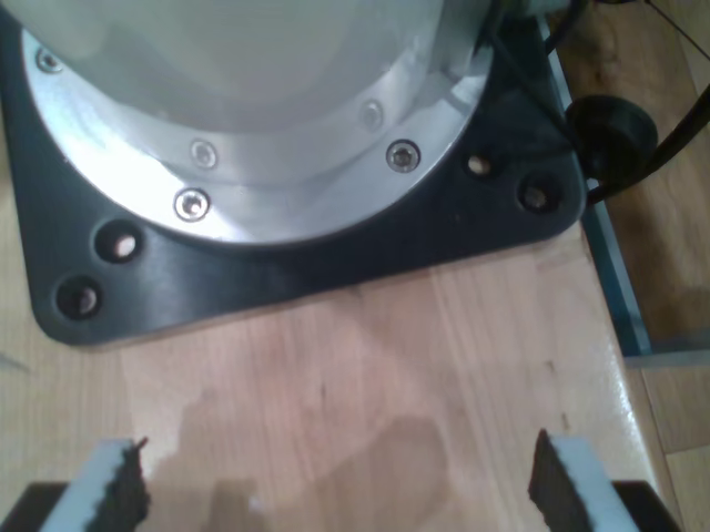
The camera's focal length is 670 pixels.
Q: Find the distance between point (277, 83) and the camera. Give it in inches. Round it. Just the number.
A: 5
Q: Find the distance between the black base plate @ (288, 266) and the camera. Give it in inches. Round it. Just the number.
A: 7
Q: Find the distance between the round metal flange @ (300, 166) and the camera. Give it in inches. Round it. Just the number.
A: 7
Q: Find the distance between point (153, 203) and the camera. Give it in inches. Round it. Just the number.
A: 7
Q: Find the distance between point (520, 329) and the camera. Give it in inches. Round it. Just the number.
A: 7
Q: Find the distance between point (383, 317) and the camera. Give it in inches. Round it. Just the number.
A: 7
